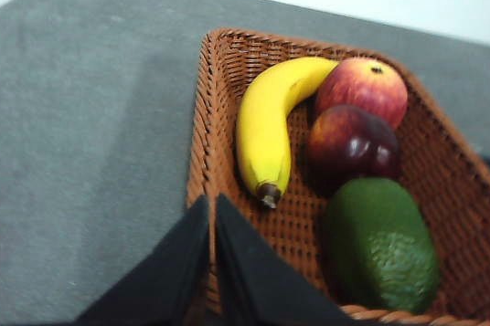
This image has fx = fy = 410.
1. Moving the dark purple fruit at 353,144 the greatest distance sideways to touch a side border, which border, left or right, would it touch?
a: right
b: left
b
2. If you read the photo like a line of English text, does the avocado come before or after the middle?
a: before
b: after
b
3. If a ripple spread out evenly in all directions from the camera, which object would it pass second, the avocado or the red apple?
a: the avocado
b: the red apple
b
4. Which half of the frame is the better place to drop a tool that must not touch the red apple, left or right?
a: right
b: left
b
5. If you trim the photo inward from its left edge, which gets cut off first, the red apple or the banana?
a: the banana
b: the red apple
a
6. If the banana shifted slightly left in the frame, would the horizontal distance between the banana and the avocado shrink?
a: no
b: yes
a
